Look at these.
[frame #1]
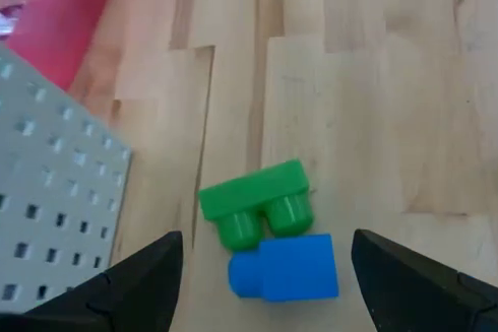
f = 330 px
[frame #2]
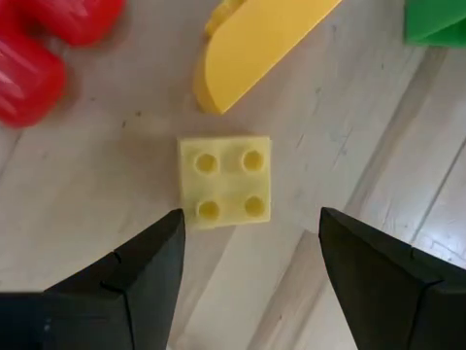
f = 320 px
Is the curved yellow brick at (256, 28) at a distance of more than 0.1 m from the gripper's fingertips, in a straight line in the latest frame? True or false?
False
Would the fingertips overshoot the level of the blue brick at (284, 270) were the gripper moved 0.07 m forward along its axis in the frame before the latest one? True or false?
True
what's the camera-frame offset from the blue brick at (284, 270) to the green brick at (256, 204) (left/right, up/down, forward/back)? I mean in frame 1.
Left: 0.01 m, then up: 0.03 m, then forward: 0.02 m
